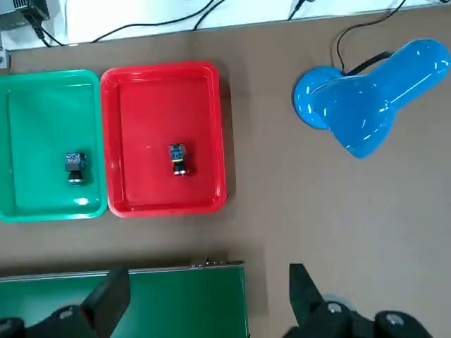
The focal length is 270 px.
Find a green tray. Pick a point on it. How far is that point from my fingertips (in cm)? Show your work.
Where the fingertips would meet: at (211, 265), depth ≈ 15.6 cm
Green tray: at (51, 119), depth ≈ 63.4 cm
Forward = object depth - fingertip depth = 63.4 - 15.6 = 47.8 cm
Right of the fingertips ≈ -40.2 cm
Down from the fingertips ≈ -17.4 cm
Straight-line distance = √(forward² + right² + down²) = √(47.8² + (-40.2)² + (-17.4)²) = 64.8 cm
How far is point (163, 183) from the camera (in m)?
0.626
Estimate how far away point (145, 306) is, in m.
0.567
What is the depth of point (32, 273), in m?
0.641
